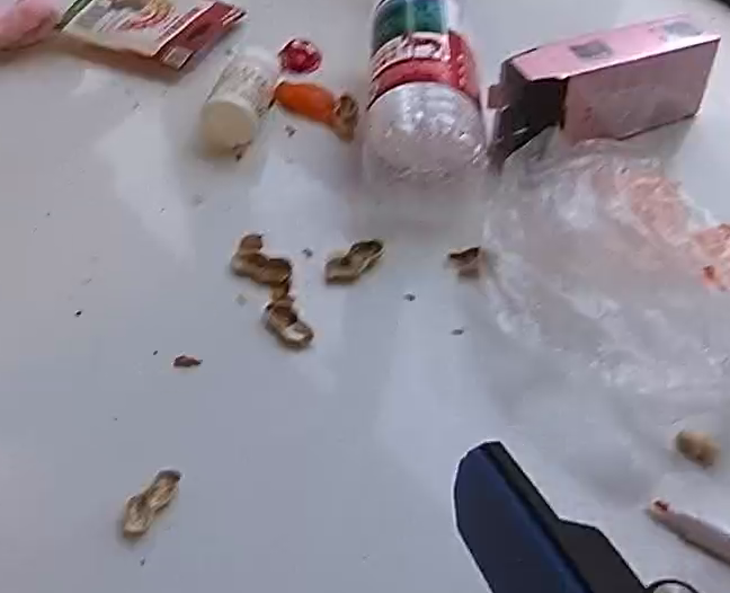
what depth is the point at (228, 492) at
(Unit: mm)
271
How far away does the point at (313, 209) sit from the point where this was shot, in mm?
355
what is distance between the point at (357, 520) and the point at (399, 521)
(Unit: mm)
17
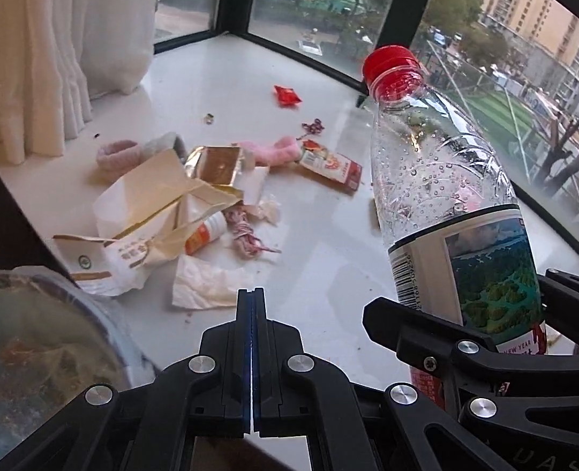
what depth is the point at (296, 395) at
(Unit: mm)
74
How far away does the point at (248, 425) sit from the point where this was shot, in mm?
68
what is distance between the point at (72, 262) and the point at (259, 349)
(Unit: mm)
298
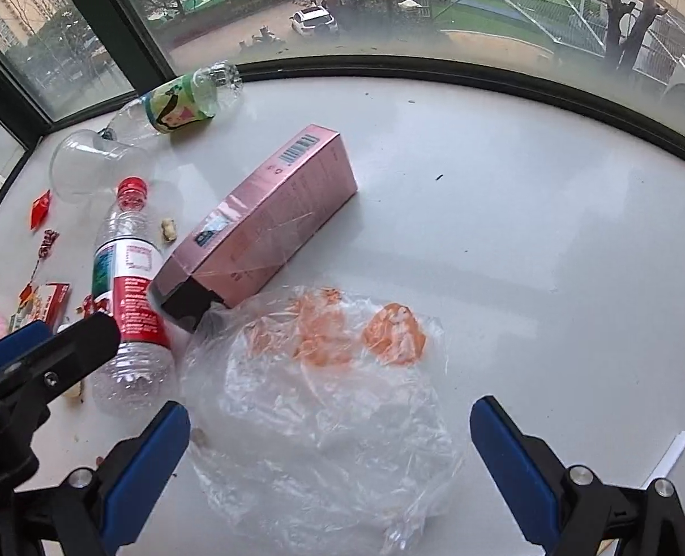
what depth is the point at (158, 374) at
(Unit: mm)
192
How far away does the point at (557, 172) sit from the point where this was shot, in mm?
246
what is distance between the point at (403, 382) and the point at (557, 172)
(Unit: mm)
221
